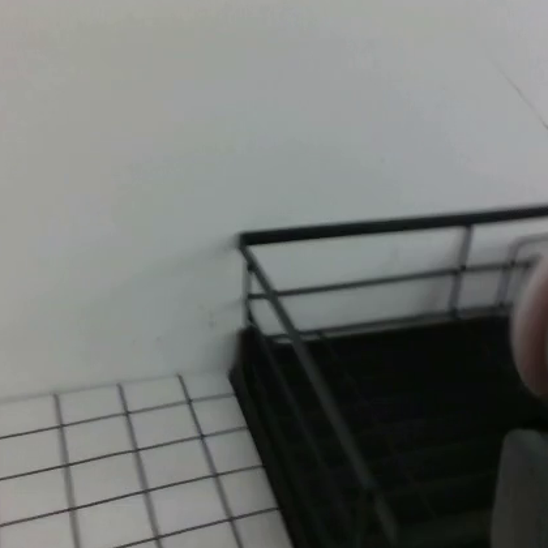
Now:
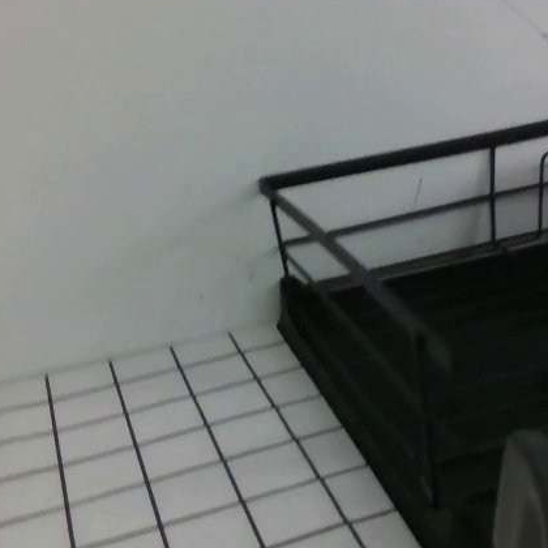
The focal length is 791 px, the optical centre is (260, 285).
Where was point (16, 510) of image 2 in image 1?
out of view
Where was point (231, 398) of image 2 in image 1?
[174, 459]
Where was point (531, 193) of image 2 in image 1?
[497, 272]
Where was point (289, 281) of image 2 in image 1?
[247, 334]
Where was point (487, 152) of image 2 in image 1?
[463, 228]
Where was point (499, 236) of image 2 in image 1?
[457, 306]
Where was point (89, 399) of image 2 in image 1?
[31, 443]
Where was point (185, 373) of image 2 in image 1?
[132, 421]
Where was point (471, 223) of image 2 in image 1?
[434, 292]
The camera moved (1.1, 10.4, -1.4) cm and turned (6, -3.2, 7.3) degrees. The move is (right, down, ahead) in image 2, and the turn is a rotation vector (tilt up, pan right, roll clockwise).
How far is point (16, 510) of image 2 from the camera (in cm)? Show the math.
In image 1: out of view, so can't triangulate
Estimated depth ≈ 46.1 cm
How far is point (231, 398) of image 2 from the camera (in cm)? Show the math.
In image 1: (174, 459)
Lens distortion: small
Corrected for the turn = (174, 459) rotated by (-6, 3.2, -7.3) degrees = (245, 554)
Disparity in y = 554 − 398 = 156 px
Pixels from centre = 554 − 285 = 269 px
Depth = (focal length × move down − pixels from centre × move ahead) / disparity = (791 × 10.4 − 269 × (-1.4)) / 156 = (8226.4 − (-376.6)) / 156 = 8603 / 156 = 55.1 cm
